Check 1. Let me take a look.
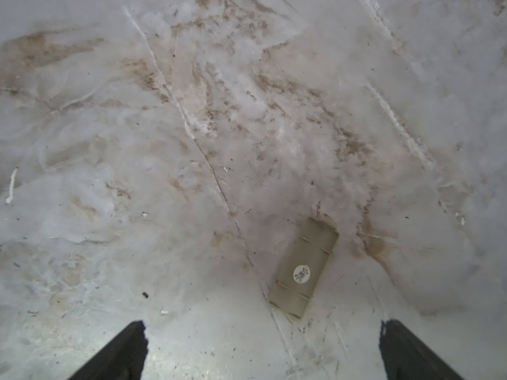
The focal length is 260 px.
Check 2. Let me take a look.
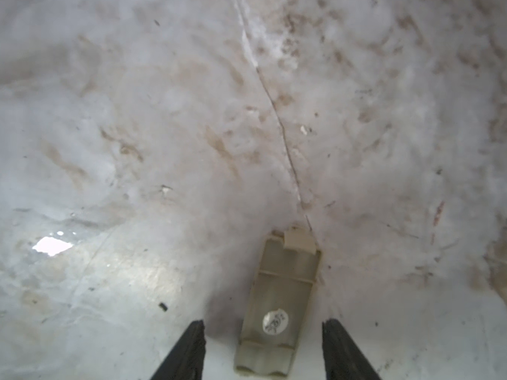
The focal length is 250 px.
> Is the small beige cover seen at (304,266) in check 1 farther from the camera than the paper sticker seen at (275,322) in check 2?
yes
